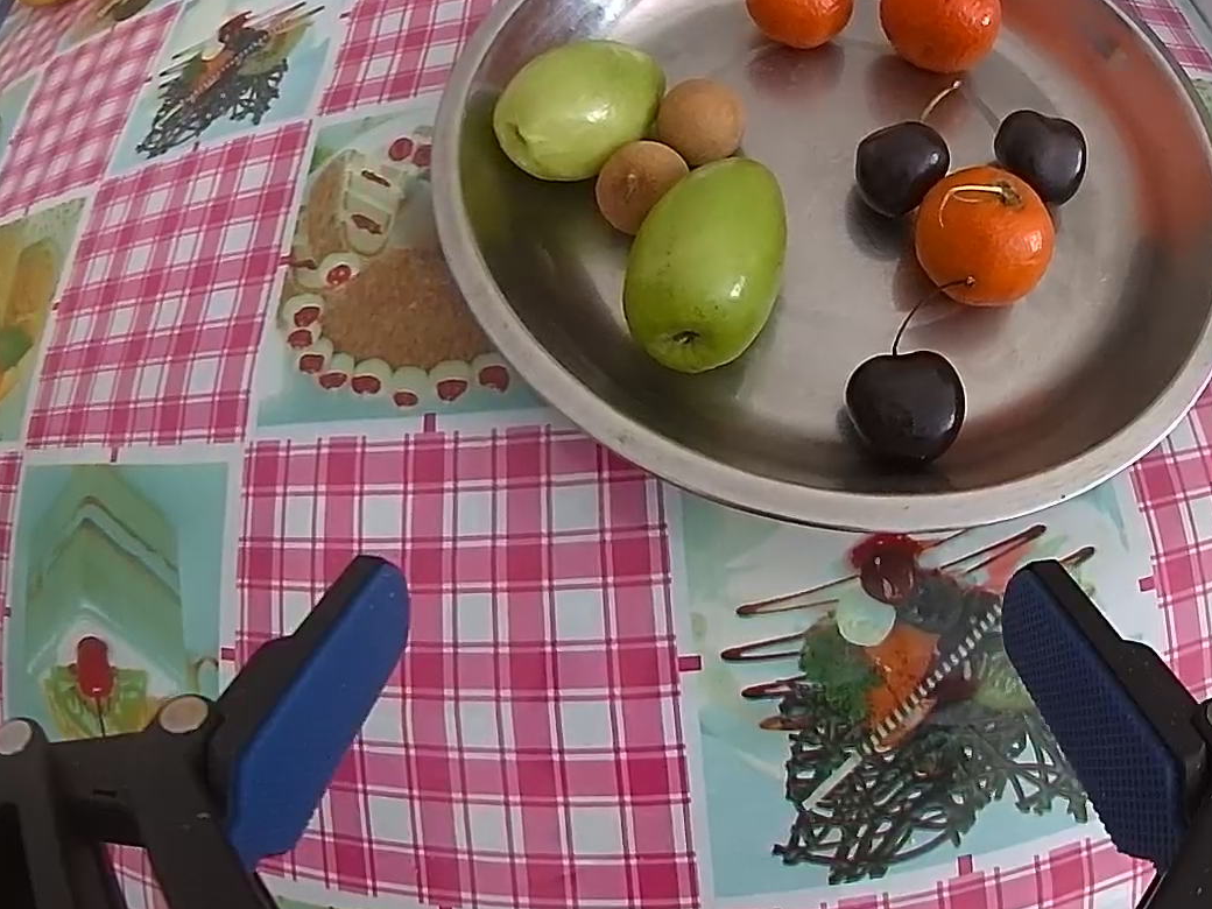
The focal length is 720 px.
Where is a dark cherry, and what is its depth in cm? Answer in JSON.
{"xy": [904, 406], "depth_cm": 15.7}
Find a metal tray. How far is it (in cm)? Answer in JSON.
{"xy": [1129, 371], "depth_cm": 16.1}
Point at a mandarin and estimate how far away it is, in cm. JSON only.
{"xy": [984, 237], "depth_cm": 16.4}
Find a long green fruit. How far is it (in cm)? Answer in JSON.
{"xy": [706, 266], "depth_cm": 16.0}
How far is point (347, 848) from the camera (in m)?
0.13
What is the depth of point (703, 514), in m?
0.17
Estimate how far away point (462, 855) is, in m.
0.13
